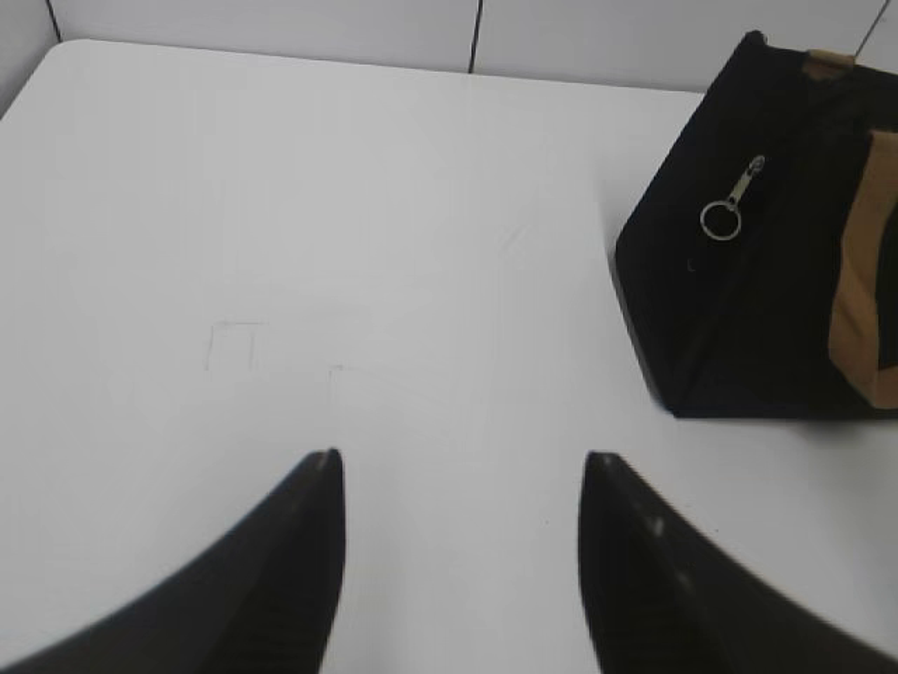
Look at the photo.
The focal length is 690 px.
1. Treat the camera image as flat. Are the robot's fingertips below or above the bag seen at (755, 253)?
In the camera image, the robot's fingertips are below the bag seen at (755, 253).
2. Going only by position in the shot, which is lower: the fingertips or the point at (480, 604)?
In the shot, the point at (480, 604) appears lower than the fingertips.
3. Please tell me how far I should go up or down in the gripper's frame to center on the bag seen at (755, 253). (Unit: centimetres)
Move 3.0 cm down.
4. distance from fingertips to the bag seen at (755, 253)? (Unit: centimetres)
30.5 cm from the fingertips.
